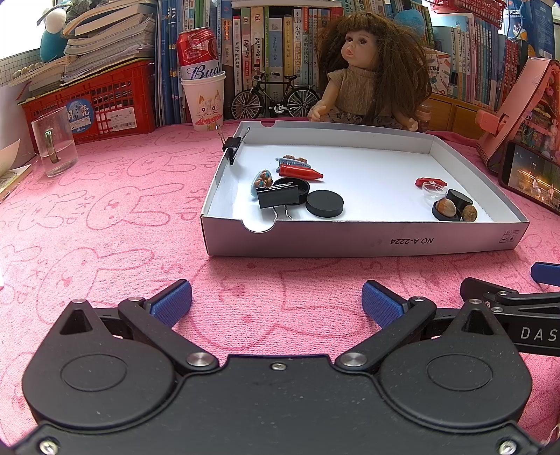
Verify: the pink terry worktop located at [105, 224] has smaller depth from the camera than the shallow white cardboard box lid located at [350, 242].
A. Yes
B. No
B
What's the straight distance from the black binder clip located at [278, 197] over to the surface at [441, 159]?
A. 28.4 centimeters
B. 9.7 centimeters
C. 48.5 centimeters
D. 16.6 centimeters
A
Where along the depth axis is the black binder clip located at [278, 197], counting from the camera?
A. 9.9 centimeters
B. 98.2 centimeters
C. 45.8 centimeters
D. 21.3 centimeters
D
